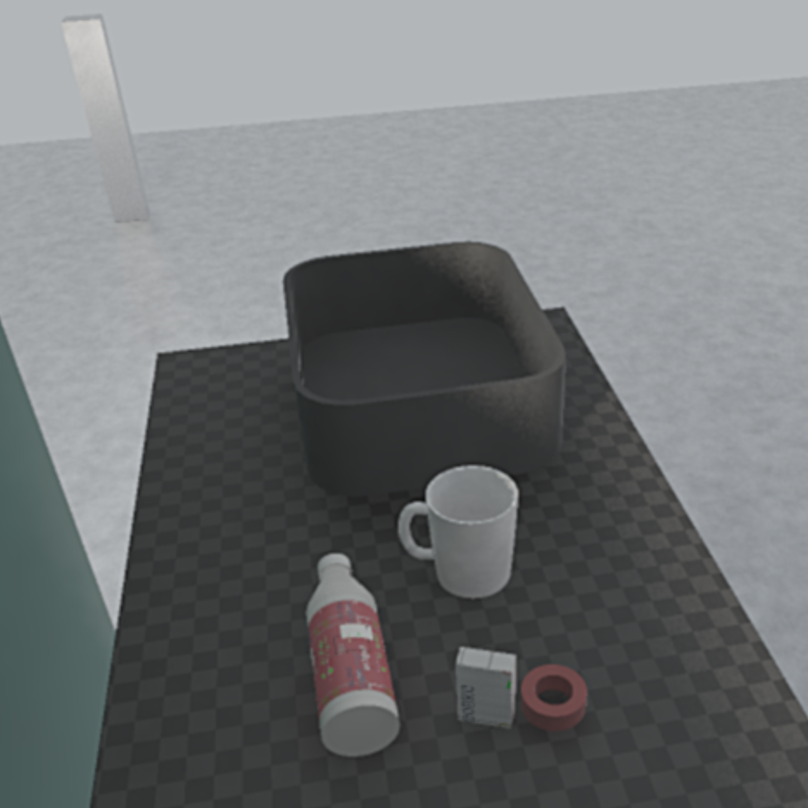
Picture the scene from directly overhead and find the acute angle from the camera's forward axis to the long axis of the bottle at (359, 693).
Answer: 7 deg
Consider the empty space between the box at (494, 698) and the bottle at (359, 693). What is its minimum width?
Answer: 0.05 m
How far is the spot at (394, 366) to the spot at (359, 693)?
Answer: 0.58 m
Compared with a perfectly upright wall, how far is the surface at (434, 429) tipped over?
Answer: 0 deg
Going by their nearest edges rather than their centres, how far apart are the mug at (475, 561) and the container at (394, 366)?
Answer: 0.10 m
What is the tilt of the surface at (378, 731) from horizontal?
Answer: 90 deg
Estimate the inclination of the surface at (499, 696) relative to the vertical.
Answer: 0 deg
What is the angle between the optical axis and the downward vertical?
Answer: 57 deg
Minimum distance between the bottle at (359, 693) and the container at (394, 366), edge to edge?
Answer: 0.14 m
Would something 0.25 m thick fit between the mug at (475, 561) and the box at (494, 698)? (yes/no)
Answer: no
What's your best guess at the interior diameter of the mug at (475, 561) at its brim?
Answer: 0.08 m
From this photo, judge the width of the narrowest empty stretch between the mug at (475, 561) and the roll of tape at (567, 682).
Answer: 0.11 m
